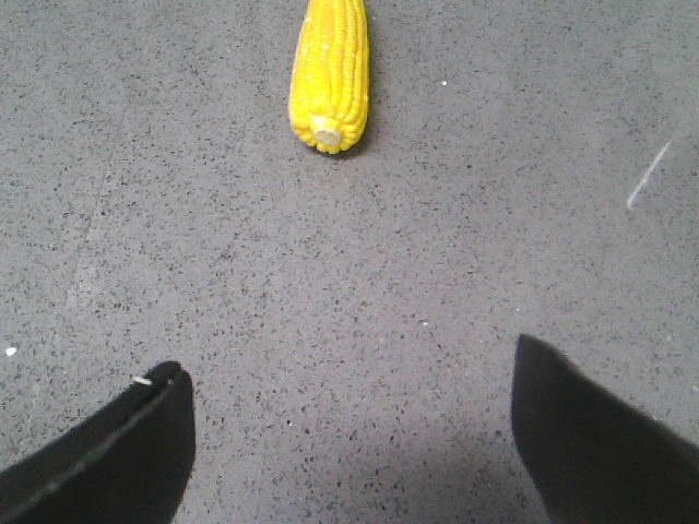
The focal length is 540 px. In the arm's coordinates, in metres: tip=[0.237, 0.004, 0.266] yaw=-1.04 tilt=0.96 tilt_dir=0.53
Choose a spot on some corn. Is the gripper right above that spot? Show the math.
Corn: at (329, 74)
Spot straight below the gripper: (360, 514)
Gap right in the picture ~ -0.014 m
Gap up in the picture ~ 0.243 m
Picture right, in the arm's axes = (cos(yaw), sin(yaw)) = (cos(-1.04), sin(-1.04)) = (0.506, -0.862)
Picture up, in the arm's axes = (-sin(yaw), cos(yaw)) = (0.862, 0.506)
Move = gap right * picture right + gap up * picture up = -0.014 * (0.506, -0.862) + 0.243 * (0.862, 0.506) = (0.202, 0.135) m
Target = tip + move = (0.237, 0.004) + (0.202, 0.135) = (0.439, 0.139) m
Length of the move = sqrt(0.202**2 + 0.135**2) = 0.243 m
Lined up (within 0.02 m)? 0.243 >= 0.02, so no
